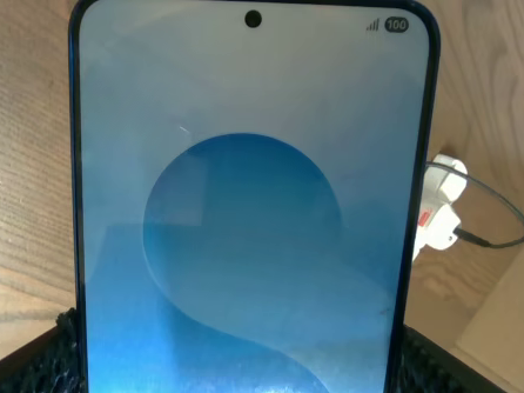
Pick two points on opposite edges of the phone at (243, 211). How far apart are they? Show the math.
Real size: about 7.5 cm
Edge pixels: (74, 211), (416, 211)
Size in the image = 416 - 74 = 342 px
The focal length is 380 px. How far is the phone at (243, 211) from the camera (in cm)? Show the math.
Depth = focal length * real size / size in the image = 380 * 7.5 / 342 = 8.3 cm
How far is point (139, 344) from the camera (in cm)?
9.0
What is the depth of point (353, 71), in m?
0.07
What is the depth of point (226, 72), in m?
0.08
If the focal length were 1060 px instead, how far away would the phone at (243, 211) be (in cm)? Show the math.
Depth = focal length * real size / size in the image = 1060 * 7.5 / 342 = 23.2 cm
